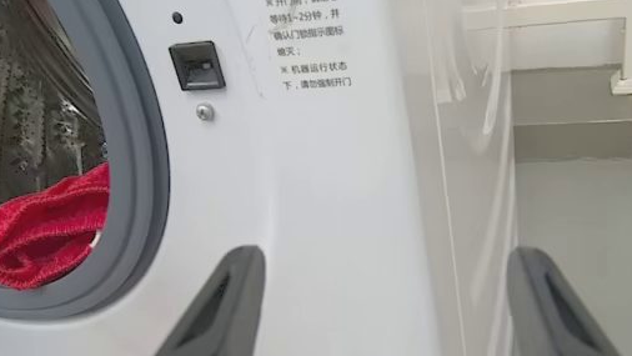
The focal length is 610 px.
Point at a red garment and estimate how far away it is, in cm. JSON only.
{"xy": [43, 226], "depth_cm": 38.1}
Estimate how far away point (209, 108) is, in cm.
27.9
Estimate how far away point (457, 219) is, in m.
0.32
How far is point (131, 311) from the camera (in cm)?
37.3
